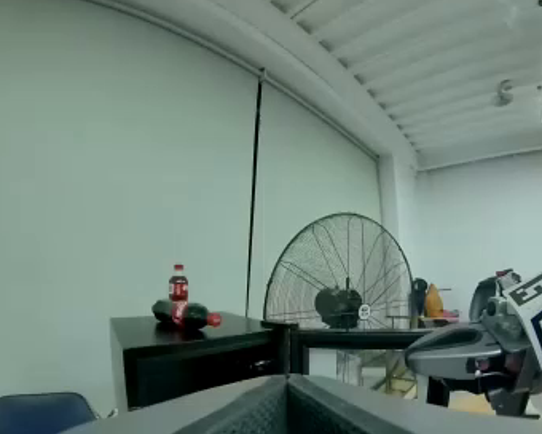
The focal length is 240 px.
Could you estimate how far the point at (440,91) is from the camera (m)? Digits only.
1.90

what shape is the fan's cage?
The fan's cage is round.

As seen in the photo, which lies farther from the camera: the point at (212,153) or the point at (200,351)?
point at (212,153)

Checking: how far is the point at (494,160) from my camera right now (m)? Digits only.
2.32

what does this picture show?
An indoor room with pale blinds, a large black fan, soda bottles on top of a black cabinet, and some robotic-looking equipment on the right.

The point at (200,351) from the point at (435,153), distance (m)? Digits only.
3.56

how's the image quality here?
A bit soft and grainy

